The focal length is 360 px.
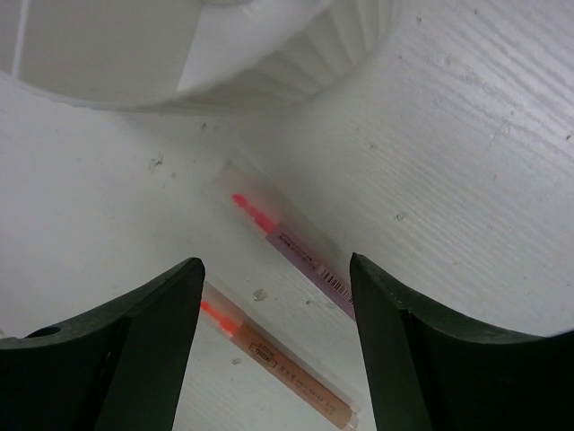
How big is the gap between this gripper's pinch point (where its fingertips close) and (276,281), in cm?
3.8

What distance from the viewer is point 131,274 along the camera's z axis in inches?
8.21

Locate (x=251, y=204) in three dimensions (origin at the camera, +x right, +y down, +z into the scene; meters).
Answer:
(-0.019, -0.007, 0.178)

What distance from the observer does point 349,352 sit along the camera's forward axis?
18.3cm

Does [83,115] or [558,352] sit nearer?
[558,352]

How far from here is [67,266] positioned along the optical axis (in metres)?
0.220

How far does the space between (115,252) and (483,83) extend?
20.7 centimetres

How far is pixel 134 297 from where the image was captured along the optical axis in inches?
3.87

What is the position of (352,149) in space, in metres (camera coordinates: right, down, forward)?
(0.029, -0.031, 0.160)

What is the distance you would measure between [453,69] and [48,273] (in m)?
0.255

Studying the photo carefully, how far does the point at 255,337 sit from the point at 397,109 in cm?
13.6

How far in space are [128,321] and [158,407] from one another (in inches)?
1.28

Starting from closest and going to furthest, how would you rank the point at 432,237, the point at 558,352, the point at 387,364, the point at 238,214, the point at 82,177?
1. the point at 558,352
2. the point at 387,364
3. the point at 432,237
4. the point at 238,214
5. the point at 82,177

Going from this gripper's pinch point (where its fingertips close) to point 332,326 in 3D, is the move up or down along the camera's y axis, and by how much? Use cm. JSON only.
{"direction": "down", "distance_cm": 3.7}

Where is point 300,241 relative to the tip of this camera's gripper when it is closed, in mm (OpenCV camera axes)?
(11, -7, 26)

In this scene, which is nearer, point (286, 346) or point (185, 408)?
point (286, 346)

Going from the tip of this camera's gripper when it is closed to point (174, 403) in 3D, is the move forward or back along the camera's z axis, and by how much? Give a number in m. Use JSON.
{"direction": "back", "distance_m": 0.038}

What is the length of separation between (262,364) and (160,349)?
0.350 ft

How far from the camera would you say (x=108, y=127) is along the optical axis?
190 mm

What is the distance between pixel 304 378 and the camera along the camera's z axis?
0.632 feet

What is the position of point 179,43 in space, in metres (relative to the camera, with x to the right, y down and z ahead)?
(-0.052, -0.083, 0.167)

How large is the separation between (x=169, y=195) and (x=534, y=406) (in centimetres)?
17.9

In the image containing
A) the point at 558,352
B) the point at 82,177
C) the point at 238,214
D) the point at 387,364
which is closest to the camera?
the point at 558,352

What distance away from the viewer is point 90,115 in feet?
0.629

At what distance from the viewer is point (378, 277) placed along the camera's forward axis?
11.3 cm

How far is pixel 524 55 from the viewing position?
0.136m

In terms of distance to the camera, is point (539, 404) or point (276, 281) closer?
point (539, 404)
